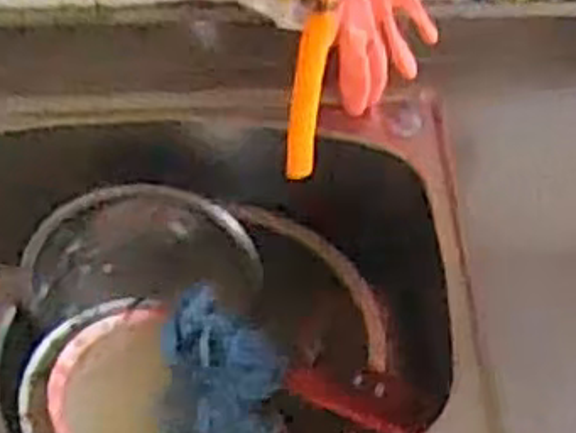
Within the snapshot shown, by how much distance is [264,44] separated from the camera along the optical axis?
100.9 centimetres

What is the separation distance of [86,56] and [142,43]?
0.180ft

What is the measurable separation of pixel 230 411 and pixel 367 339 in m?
0.131

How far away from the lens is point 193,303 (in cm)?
81.2

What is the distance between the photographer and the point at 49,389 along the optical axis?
0.775 m

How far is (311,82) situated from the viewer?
75.4cm

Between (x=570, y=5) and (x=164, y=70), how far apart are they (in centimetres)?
39.1

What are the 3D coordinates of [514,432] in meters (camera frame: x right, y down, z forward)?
(0.192, 0.182, 0.823)

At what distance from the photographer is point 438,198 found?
802 mm

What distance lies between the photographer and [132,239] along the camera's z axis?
870mm

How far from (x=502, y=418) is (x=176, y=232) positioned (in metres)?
0.323

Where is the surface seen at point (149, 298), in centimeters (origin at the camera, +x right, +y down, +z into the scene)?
(-11.6, 7.0, 85.5)

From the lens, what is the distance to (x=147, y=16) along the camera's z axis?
0.887m

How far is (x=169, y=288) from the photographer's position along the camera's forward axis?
881 millimetres

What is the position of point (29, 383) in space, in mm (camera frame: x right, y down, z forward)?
(-199, 129, 786)

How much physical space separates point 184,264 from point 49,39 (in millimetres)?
253

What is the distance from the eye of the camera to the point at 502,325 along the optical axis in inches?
33.83
